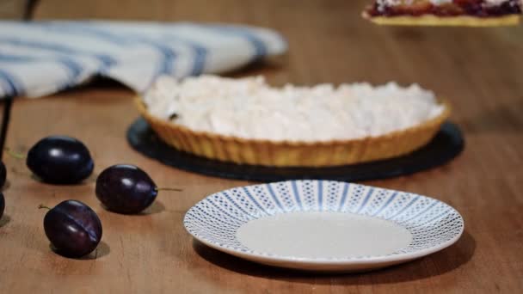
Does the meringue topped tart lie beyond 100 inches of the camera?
No.

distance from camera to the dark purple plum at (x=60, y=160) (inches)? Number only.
43.9

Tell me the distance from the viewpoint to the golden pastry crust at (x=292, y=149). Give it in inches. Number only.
45.4

